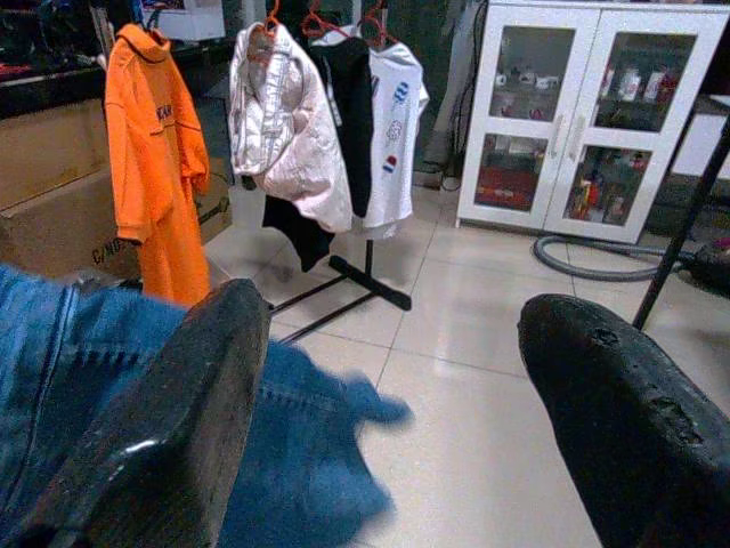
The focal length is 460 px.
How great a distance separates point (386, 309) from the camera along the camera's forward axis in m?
1.424

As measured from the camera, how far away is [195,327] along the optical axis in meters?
0.076

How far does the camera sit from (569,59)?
4.832 ft

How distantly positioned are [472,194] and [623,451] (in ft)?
5.860

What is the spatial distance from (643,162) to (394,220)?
3.135 feet

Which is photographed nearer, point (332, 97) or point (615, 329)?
point (615, 329)

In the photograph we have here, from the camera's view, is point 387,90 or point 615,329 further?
point 387,90

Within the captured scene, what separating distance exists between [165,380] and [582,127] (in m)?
1.743

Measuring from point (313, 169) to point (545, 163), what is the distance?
3.329 feet

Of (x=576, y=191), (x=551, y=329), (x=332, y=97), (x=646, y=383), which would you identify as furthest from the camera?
(x=576, y=191)

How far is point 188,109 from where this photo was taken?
1.021 m

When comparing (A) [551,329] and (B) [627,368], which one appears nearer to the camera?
(B) [627,368]

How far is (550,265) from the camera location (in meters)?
1.637

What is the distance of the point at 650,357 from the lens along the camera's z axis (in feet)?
0.231

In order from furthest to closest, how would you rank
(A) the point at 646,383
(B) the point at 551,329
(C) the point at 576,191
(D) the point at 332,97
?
(C) the point at 576,191 > (D) the point at 332,97 > (B) the point at 551,329 > (A) the point at 646,383

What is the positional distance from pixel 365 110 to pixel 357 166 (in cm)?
11.8

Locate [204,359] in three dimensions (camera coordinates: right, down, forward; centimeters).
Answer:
(-2.3, 1.3, 6.8)

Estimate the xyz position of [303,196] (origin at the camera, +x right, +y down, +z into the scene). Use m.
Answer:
(-0.135, -0.161, 1.050)

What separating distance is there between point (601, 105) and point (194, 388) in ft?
5.718

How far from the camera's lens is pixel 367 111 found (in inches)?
38.83

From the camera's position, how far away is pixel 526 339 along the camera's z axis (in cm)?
10.4

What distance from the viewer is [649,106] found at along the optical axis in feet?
4.834

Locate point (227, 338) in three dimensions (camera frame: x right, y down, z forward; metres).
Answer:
(-0.022, 0.011, 0.075)
